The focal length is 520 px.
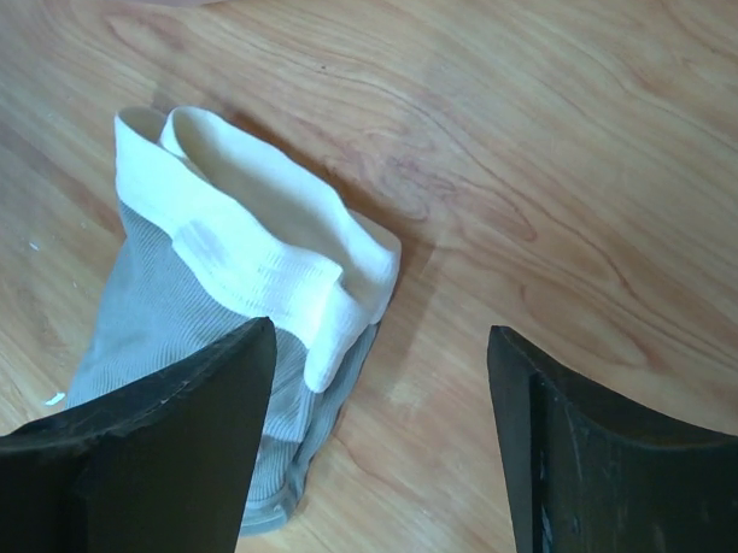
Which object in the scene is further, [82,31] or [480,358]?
[82,31]

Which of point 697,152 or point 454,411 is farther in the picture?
point 454,411

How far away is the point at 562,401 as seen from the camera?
0.08m

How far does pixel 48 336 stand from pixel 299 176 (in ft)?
0.77

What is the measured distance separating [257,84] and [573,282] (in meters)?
0.14

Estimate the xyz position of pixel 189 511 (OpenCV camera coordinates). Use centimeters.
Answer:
(-3.2, 4.2, 9.4)

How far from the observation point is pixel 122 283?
244 millimetres

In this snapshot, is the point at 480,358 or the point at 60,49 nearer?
the point at 480,358

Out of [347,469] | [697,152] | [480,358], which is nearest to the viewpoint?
[697,152]

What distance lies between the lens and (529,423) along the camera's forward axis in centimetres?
9.5

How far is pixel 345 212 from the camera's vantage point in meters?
0.18

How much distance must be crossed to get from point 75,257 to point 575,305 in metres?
0.26

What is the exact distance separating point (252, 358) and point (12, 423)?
36.0cm

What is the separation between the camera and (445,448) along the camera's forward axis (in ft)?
0.67

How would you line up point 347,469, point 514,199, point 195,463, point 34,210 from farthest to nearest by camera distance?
point 34,210 > point 347,469 > point 514,199 > point 195,463

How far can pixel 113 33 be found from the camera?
0.23 meters

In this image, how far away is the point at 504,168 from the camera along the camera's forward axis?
161 mm

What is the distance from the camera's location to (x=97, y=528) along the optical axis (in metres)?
0.07

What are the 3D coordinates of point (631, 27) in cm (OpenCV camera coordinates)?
(7.0, -6.7, 13.3)

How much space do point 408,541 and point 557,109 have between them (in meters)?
0.19

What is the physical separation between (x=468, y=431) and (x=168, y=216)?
0.15 metres

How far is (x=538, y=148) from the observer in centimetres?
15.4

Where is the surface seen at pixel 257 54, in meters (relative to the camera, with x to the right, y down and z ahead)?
(-0.042, -0.084, 0.196)
